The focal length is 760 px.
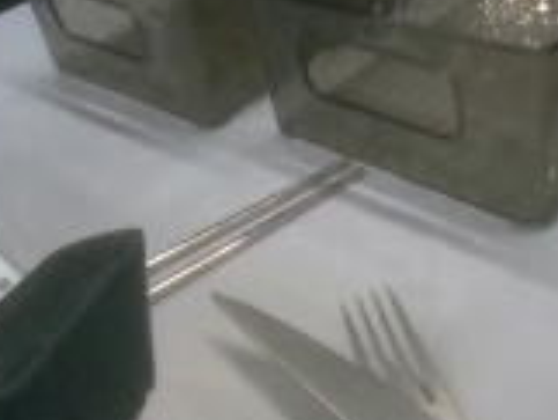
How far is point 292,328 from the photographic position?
0.817 feet

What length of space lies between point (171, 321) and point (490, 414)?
12.3 centimetres

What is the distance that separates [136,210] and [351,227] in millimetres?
102

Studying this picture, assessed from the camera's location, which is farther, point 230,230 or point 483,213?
point 230,230

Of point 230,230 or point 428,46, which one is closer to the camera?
point 428,46

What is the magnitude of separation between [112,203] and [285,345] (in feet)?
0.476

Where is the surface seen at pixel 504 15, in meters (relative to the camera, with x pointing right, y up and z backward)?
(0.131, 0.112, -0.427)

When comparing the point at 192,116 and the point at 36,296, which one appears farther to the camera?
the point at 192,116

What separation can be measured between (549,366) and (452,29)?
247mm

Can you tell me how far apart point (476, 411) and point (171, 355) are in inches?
4.28

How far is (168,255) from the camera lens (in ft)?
1.040

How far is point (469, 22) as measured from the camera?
0.427 m

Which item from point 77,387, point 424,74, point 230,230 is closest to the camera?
point 77,387

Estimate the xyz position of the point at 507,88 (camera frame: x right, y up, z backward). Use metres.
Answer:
(0.078, 0.041, -0.252)

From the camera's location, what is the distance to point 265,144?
370 mm

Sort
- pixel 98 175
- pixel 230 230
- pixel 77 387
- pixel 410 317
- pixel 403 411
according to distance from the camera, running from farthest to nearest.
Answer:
pixel 98 175 → pixel 230 230 → pixel 410 317 → pixel 403 411 → pixel 77 387

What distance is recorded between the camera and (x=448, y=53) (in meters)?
0.262

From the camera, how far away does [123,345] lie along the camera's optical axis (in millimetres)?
88

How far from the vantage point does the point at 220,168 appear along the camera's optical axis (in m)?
0.361

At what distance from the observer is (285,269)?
295 millimetres

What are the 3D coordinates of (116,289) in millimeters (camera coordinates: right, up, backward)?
(-18, -9, -85)

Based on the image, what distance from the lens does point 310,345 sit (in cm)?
24.2

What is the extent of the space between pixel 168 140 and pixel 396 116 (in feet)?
0.435
